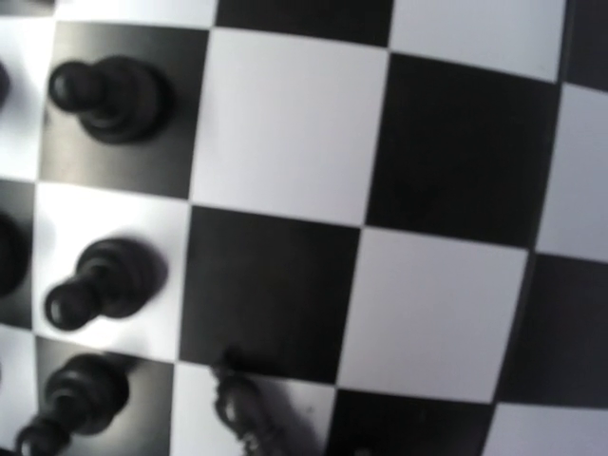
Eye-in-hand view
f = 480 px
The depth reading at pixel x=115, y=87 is 73 mm.
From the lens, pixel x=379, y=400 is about 91 mm away.
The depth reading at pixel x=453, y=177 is 84 mm.
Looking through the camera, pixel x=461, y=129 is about 83 mm away.
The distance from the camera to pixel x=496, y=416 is 91 mm.
